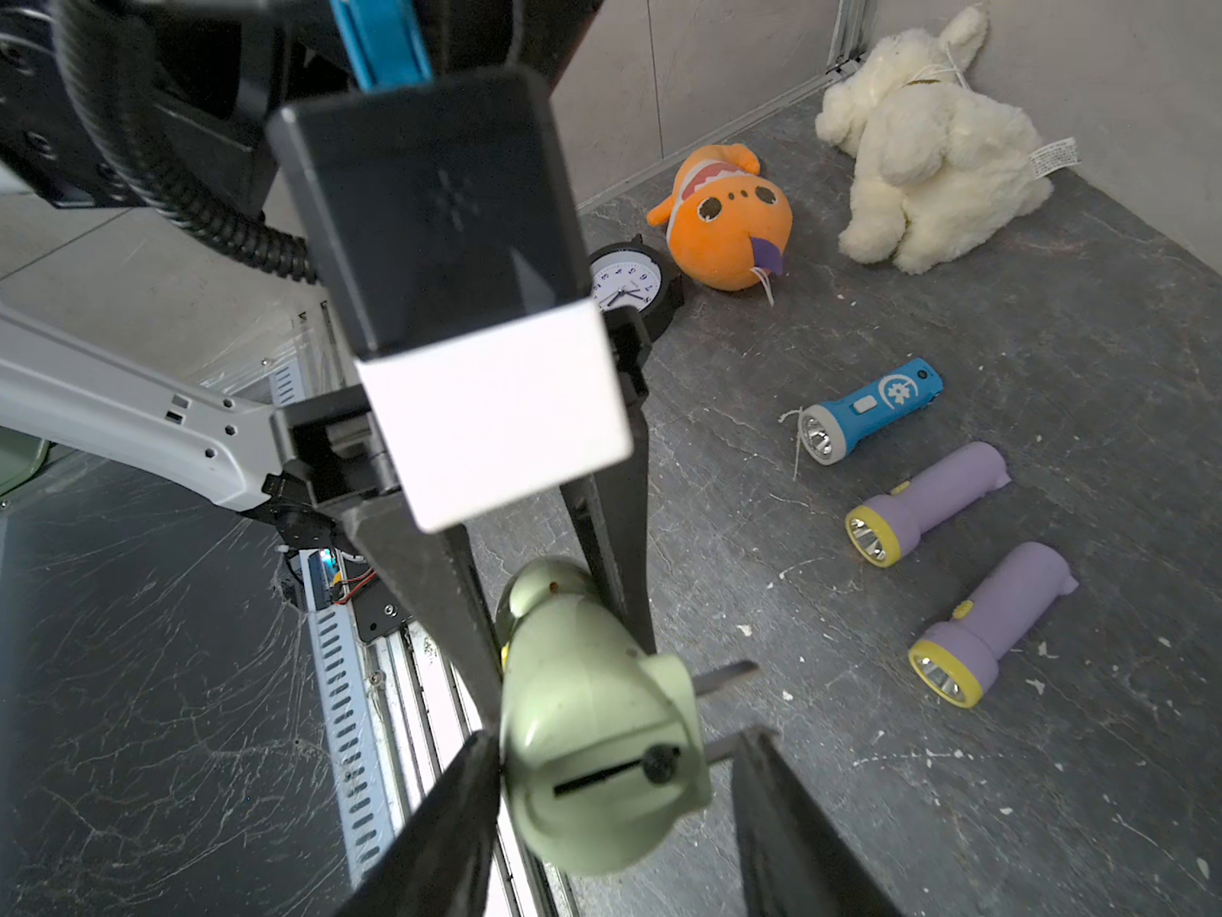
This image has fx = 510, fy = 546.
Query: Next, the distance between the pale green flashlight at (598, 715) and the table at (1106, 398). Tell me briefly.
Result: I get 53.0 cm.
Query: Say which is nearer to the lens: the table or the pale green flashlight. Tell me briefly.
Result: The pale green flashlight sits closer.
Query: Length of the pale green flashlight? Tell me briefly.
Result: I'd guess 8.2 cm.
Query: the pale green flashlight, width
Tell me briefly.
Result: Probably around 3.9 cm.
